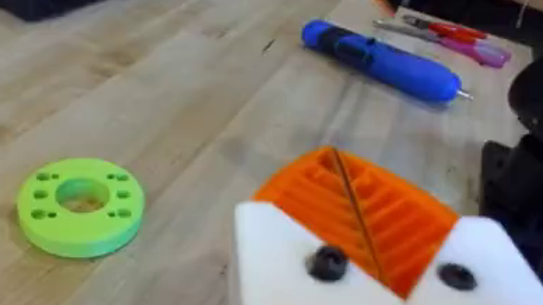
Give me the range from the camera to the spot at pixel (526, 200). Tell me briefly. About 16.9 inches.
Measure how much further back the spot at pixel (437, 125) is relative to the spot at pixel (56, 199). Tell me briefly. 10.1 inches behind.
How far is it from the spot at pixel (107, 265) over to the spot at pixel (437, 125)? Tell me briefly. I'd say 16.3 inches.
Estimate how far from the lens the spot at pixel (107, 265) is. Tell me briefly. 13.2 inches, roughly.
